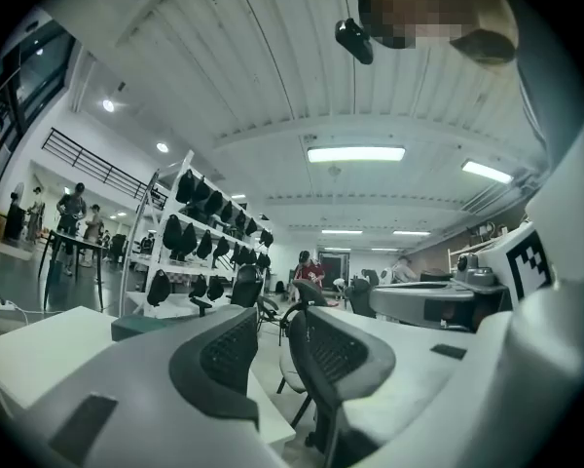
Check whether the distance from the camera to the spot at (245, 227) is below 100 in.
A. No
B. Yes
B.
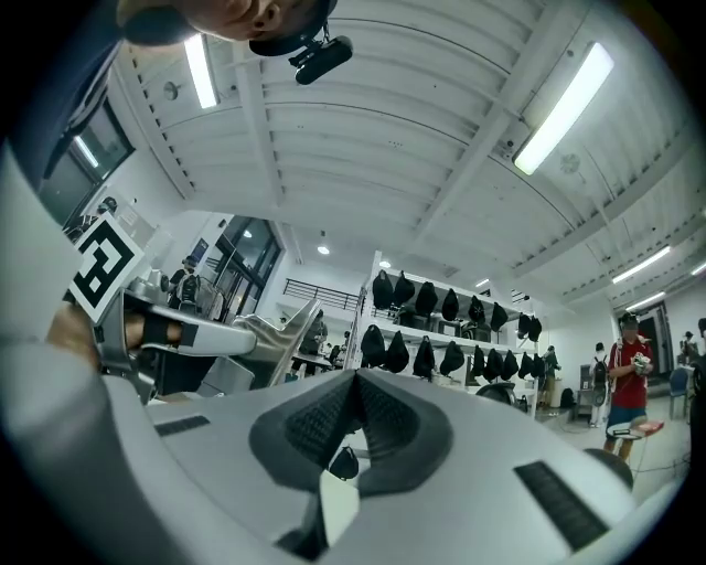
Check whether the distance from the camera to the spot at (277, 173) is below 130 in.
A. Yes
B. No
A.
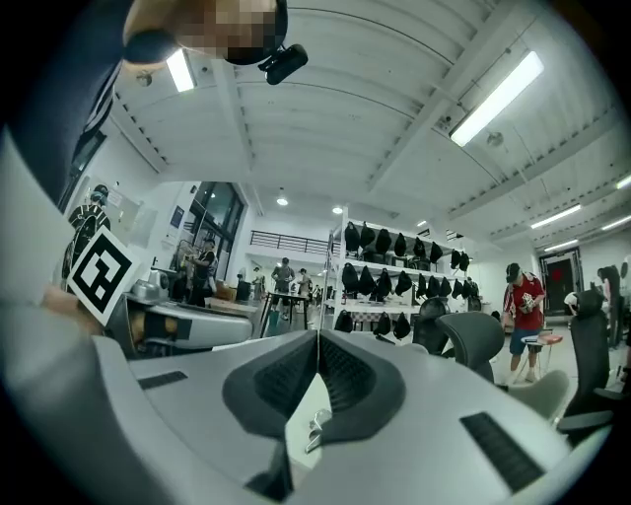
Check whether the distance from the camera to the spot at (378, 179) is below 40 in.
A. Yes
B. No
B.
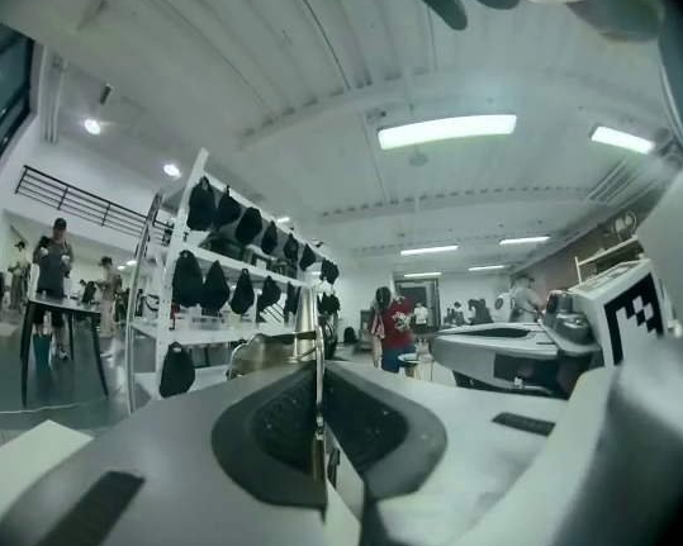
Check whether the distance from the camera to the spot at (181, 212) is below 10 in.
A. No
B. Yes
A.
